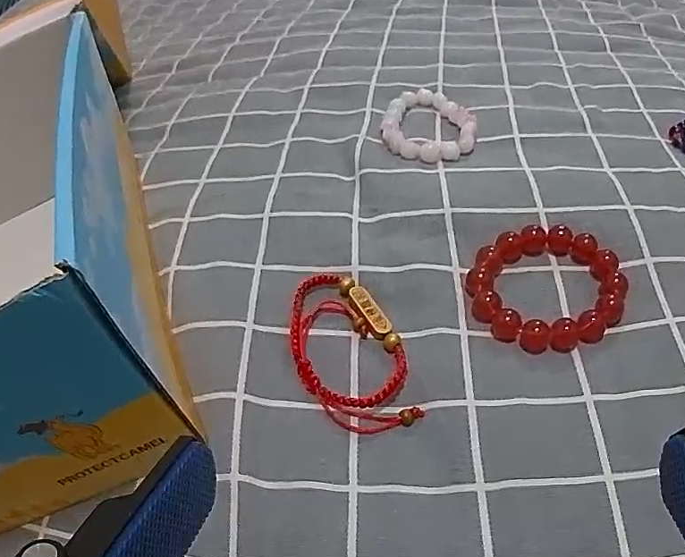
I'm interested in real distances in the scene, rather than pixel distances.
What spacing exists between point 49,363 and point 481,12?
1.630 ft

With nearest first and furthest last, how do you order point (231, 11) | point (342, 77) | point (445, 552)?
1. point (445, 552)
2. point (342, 77)
3. point (231, 11)

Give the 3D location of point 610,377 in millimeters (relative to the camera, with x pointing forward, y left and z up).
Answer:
(211, -113, -42)

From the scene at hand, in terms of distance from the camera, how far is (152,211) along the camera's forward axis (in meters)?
0.327

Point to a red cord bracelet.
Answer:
(352,349)

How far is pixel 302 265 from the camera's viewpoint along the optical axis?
277 millimetres

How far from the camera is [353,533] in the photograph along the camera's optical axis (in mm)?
188

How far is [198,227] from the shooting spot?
30.6 centimetres

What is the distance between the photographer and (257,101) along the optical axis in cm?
39.7

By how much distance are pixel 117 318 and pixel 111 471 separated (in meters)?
0.083

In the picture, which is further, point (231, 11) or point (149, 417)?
point (231, 11)

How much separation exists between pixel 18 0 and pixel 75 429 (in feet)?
3.605

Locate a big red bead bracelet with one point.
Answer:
[546,283]

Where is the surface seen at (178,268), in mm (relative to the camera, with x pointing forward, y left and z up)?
(287, 89, 6)

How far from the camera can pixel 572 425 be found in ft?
0.657

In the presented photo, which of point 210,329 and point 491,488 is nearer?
point 491,488

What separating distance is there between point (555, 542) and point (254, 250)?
0.658 feet

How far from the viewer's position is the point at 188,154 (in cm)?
35.9

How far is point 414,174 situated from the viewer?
0.310 meters
